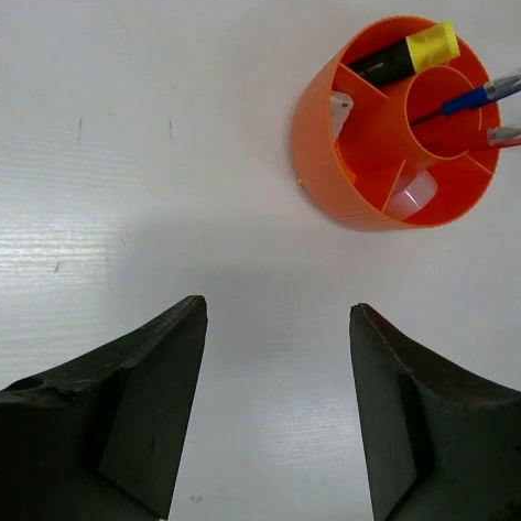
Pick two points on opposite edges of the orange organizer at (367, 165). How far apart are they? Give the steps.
Real span ≈ 14.7 cm
Edge pixels: (395, 17), (395, 228)
Span in the image = 228 - 17 = 211 px
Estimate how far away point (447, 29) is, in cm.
29.9
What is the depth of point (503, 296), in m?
0.456
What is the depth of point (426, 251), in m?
0.421
